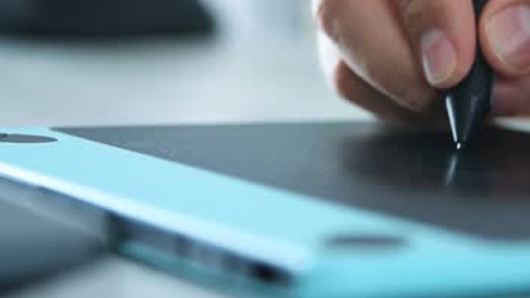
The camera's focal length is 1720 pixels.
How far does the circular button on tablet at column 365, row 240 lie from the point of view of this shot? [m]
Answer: 0.312 meters
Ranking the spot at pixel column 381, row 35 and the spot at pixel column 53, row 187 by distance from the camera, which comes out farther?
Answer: the spot at pixel column 381, row 35
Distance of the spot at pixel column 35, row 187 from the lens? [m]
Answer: 0.367 meters
